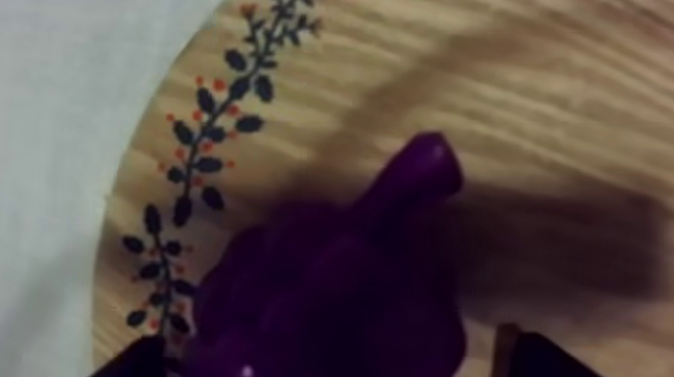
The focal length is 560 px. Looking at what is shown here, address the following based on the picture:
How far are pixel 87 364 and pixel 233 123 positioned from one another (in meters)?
0.121

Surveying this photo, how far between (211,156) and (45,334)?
4.63 inches

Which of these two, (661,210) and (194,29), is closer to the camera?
(661,210)

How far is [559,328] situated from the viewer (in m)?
0.153

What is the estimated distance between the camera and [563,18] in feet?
0.473

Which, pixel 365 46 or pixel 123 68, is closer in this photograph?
pixel 365 46

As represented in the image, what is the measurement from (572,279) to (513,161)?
0.039 metres

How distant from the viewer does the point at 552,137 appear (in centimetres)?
14.9

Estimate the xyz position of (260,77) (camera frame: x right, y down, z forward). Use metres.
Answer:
(-0.023, -0.033, 0.164)

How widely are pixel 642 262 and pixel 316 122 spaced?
0.105 meters

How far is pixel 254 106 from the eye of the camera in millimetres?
165

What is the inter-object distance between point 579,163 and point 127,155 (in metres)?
0.138

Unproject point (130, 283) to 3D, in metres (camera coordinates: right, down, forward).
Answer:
(-0.068, 0.031, 0.175)

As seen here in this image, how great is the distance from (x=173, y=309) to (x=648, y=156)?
154mm

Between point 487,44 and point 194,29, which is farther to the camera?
point 194,29

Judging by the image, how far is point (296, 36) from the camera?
160mm

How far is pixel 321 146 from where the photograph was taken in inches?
6.43

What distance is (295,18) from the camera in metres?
0.159

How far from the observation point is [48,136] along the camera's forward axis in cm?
20.1

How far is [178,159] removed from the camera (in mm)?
169

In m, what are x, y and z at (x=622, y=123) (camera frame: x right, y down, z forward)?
(0.081, -0.019, 0.144)
